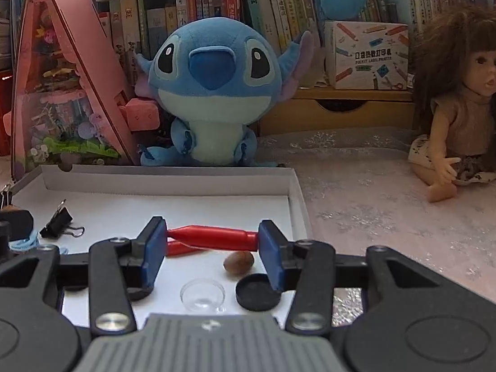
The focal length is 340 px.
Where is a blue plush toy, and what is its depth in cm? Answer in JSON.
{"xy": [217, 74], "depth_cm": 33.1}
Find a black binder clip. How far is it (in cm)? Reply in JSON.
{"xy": [59, 224], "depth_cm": 29.5}
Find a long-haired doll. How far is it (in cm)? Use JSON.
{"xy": [470, 84], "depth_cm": 31.6}
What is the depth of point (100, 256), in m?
0.084
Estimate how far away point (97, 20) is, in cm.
40.4
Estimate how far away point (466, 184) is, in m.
0.328
